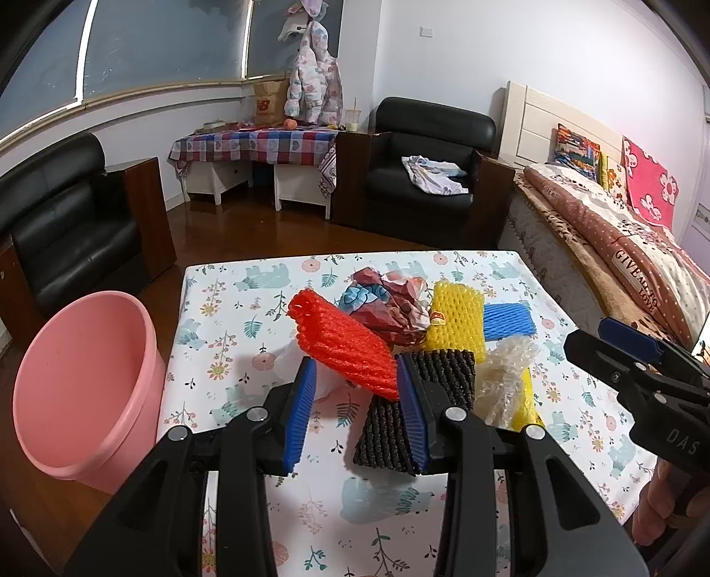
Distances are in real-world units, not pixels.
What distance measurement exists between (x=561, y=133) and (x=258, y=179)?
230.5 cm

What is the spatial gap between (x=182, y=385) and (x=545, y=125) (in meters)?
2.131

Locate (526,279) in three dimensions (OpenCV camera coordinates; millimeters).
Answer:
(277, -22, 383)

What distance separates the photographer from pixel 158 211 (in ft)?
3.024

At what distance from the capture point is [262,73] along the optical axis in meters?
1.722

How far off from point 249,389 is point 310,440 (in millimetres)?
71

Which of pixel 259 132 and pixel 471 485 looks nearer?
pixel 471 485

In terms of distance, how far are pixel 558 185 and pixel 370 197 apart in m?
0.930

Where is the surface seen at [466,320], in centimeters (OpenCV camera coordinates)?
(10.3, 2.5, 24.1)

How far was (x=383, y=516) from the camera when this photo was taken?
14.1cm

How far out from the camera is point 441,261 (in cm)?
38.6

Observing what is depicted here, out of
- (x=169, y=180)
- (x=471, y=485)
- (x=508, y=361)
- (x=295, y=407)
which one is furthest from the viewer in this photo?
(x=169, y=180)

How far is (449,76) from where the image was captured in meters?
1.368

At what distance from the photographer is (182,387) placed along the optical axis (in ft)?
0.634

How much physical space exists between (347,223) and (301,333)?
4.654 feet

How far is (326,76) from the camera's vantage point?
138.5 cm

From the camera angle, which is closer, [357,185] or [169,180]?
[357,185]

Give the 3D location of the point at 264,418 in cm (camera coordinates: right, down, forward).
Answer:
(-2.8, 3.8, 7.4)

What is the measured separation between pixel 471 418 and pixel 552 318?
346 mm

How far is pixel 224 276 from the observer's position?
31.0 centimetres

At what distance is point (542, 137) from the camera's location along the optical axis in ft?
4.243

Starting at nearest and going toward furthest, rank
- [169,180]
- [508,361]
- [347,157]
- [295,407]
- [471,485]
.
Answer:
[471,485]
[295,407]
[508,361]
[347,157]
[169,180]

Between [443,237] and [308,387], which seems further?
[443,237]
